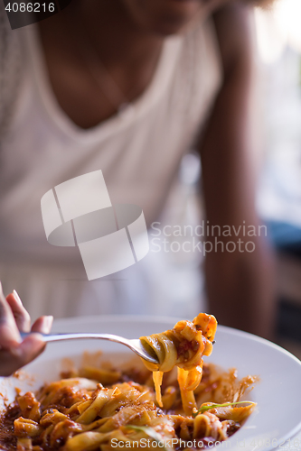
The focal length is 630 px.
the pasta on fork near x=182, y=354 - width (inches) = 2.3
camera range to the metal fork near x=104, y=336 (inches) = 21.3
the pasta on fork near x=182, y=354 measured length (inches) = 3.6
